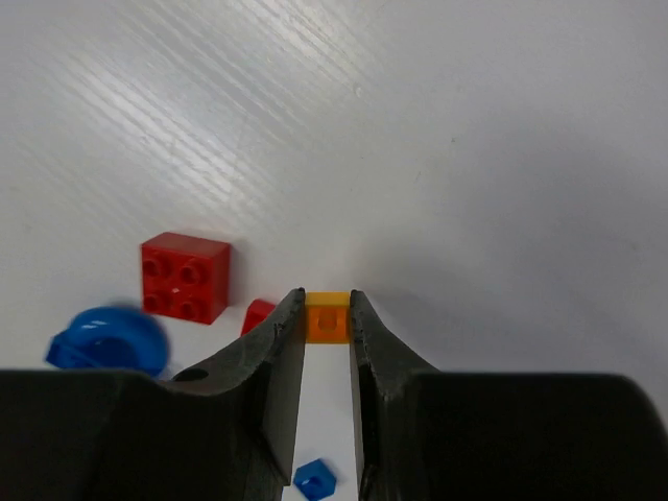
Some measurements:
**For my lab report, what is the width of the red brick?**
About 3.6 cm.

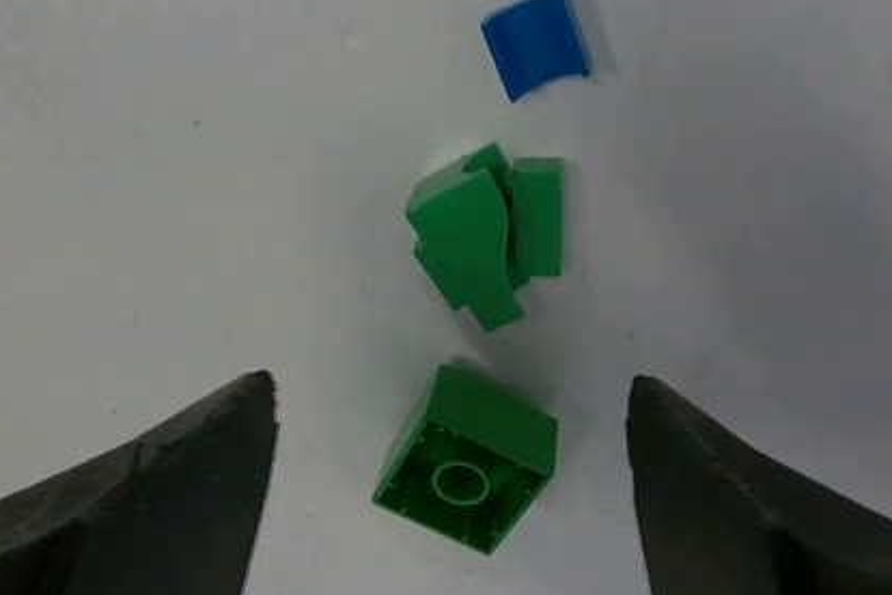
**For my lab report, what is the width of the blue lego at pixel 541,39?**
About 1.7 cm.

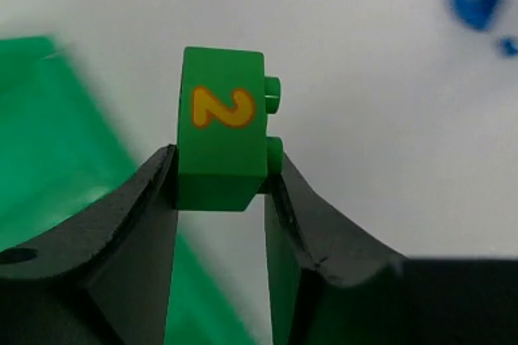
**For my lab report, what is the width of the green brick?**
About 2.0 cm.

